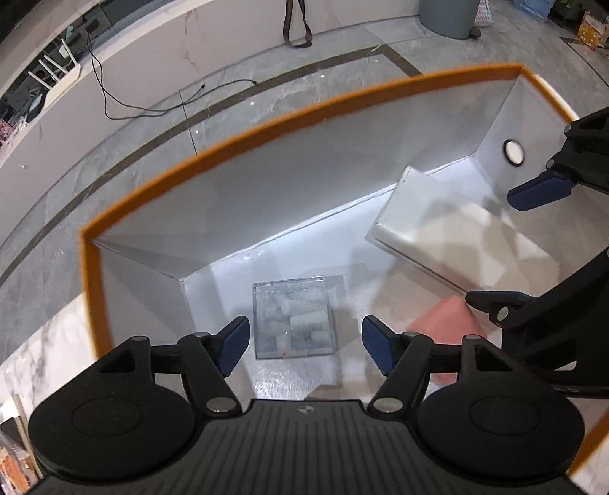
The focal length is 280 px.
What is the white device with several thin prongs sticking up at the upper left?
A Wi-Fi router
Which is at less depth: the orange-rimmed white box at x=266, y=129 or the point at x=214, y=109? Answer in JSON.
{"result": "orange-rimmed white box at x=266, y=129"}
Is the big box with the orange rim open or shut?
It is open at the top.
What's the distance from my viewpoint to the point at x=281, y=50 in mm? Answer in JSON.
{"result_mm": 865}
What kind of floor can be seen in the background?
Grey tiled floor
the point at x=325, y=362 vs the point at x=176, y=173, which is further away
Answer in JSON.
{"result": "point at x=325, y=362"}
